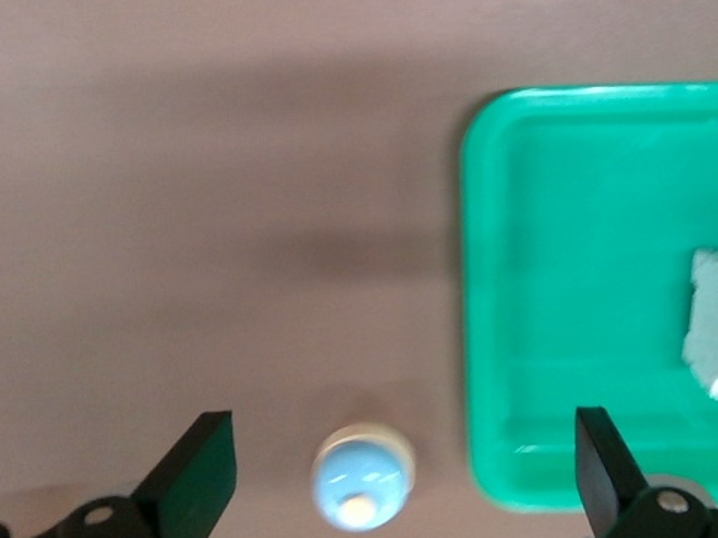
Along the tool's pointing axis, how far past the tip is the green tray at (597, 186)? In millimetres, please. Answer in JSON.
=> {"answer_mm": 178}
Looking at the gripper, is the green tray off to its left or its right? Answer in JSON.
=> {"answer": "right"}
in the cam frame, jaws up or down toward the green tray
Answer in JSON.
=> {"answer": "up"}
